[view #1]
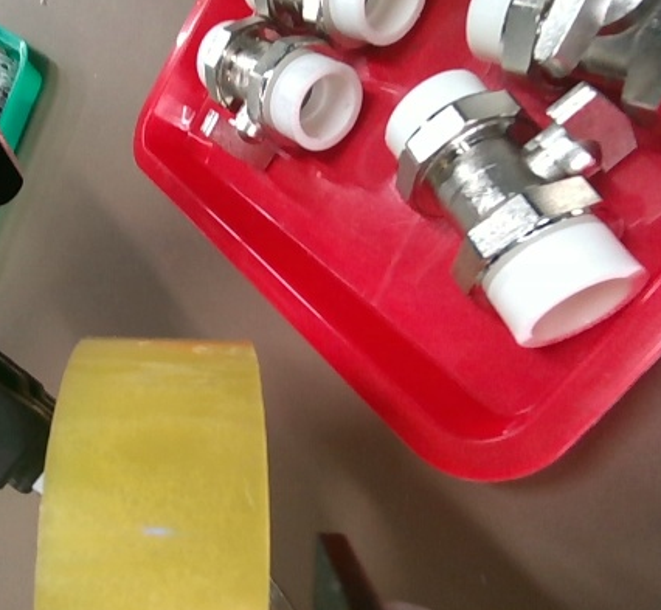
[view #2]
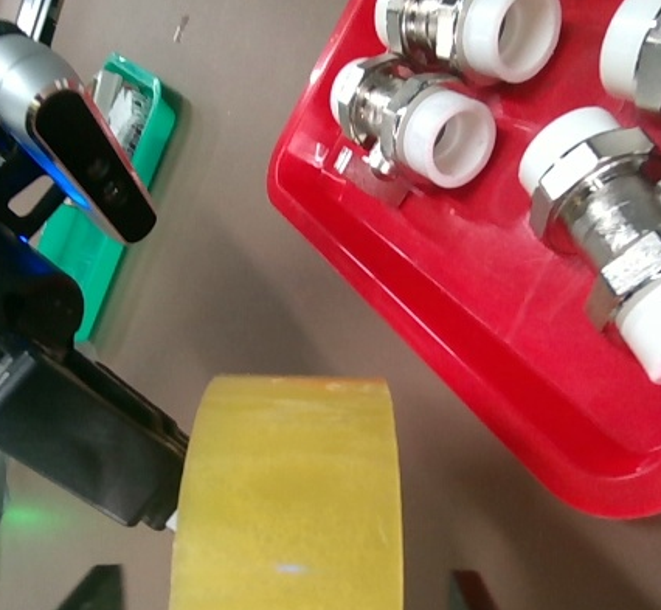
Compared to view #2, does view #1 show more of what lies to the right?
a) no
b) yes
b
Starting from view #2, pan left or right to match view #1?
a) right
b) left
a
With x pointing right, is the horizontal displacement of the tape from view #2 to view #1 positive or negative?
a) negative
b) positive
a
